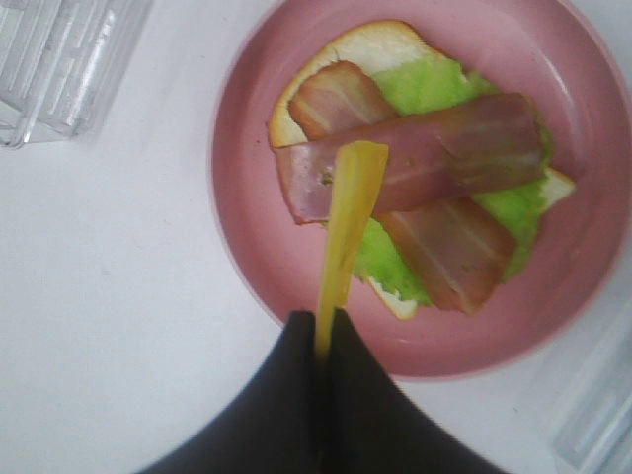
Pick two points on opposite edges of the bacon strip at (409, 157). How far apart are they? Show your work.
Physical size ≈ 4.2 cm
Endpoints: (401, 117), (420, 204)
Size in the image = √((420 - 401)² + (204 - 117)²) = 89 px
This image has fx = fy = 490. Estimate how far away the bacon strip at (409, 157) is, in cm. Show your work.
Distance = focal length · physical size / size in the image = 490 · 4.2 / 89 = 23.1 cm
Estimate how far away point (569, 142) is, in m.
0.244
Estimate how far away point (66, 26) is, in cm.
25.1
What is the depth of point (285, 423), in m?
0.072
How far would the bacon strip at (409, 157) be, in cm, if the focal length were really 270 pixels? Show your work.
Distance = focal length · physical size / size in the image = 270 · 4.2 / 89 = 12.7 cm
